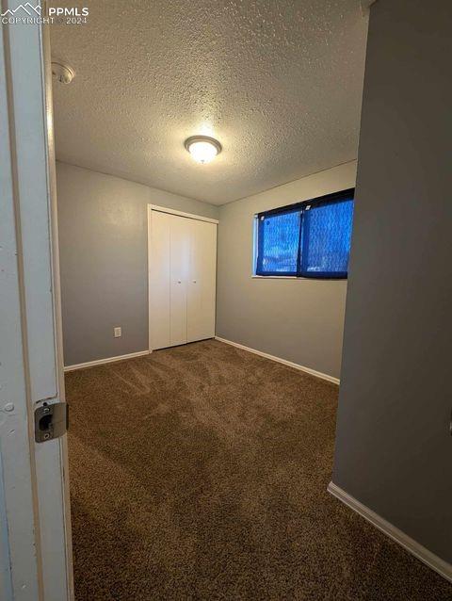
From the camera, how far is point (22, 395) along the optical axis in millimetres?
362

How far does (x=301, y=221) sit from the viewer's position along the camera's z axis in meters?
2.79

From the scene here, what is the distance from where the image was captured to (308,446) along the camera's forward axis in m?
1.60

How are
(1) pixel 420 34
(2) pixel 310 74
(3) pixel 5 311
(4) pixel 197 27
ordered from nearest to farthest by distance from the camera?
(3) pixel 5 311 → (1) pixel 420 34 → (4) pixel 197 27 → (2) pixel 310 74

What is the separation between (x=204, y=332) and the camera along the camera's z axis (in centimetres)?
399

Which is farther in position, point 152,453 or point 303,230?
point 303,230

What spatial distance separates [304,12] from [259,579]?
8.08 feet

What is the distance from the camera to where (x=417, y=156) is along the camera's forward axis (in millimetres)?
930

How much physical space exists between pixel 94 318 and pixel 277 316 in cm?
233

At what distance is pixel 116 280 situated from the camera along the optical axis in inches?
117

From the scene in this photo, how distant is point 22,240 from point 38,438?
1.06 ft

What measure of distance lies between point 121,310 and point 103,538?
7.80ft

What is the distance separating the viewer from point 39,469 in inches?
15.1

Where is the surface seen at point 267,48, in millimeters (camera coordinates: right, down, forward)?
(226, -1356, 1240)

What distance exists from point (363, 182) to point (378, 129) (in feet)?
0.71

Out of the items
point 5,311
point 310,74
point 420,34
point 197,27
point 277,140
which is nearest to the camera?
point 5,311

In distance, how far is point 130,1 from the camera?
105cm

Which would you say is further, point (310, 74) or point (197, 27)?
point (310, 74)

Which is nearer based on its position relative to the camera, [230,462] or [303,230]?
[230,462]

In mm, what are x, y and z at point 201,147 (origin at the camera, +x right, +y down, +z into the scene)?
(-215, -1367, 2059)

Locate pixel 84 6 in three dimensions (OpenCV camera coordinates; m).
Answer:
(-0.66, -1.37, 1.07)

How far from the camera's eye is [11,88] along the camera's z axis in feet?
1.06

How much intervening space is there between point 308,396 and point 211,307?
2.21 m
